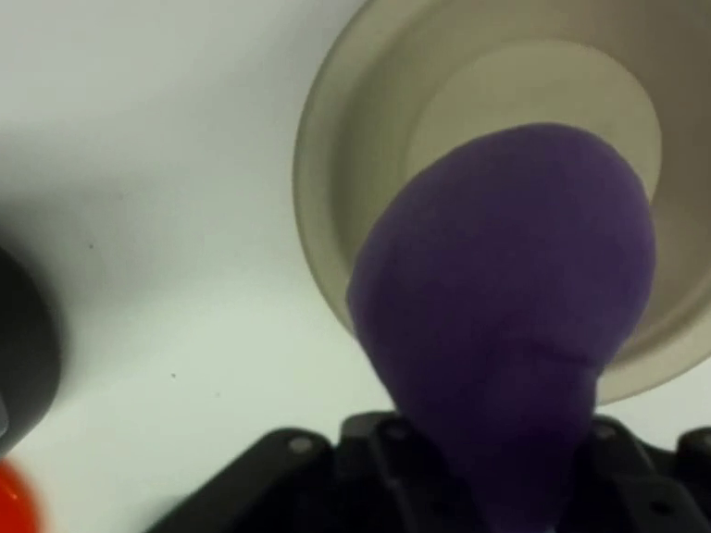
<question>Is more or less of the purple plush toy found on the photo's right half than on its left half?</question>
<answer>More.</answer>
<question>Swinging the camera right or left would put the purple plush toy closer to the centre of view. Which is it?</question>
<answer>Right.</answer>
